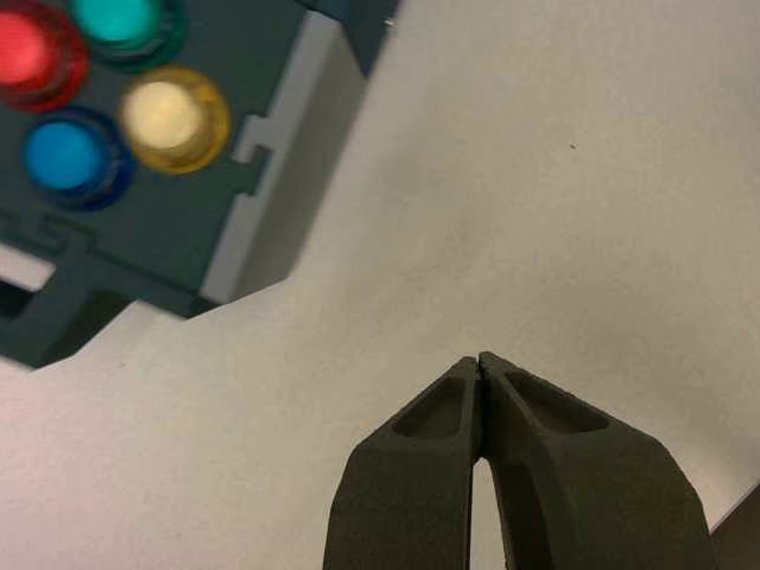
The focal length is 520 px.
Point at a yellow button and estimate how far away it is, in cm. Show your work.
Location: (173, 112)
Edge pixels: (151, 71), (199, 168)
Span in pixels = √((199 − 151)² + (168 − 71)²) = 108 px
Actual span ≈ 3.2 cm
Depth = focal length × actual span ÷ span in pixels = 520 × 3.2 ÷ 108 = 15.4 cm
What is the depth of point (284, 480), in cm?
27.3
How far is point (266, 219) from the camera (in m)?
0.175
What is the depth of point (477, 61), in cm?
25.0
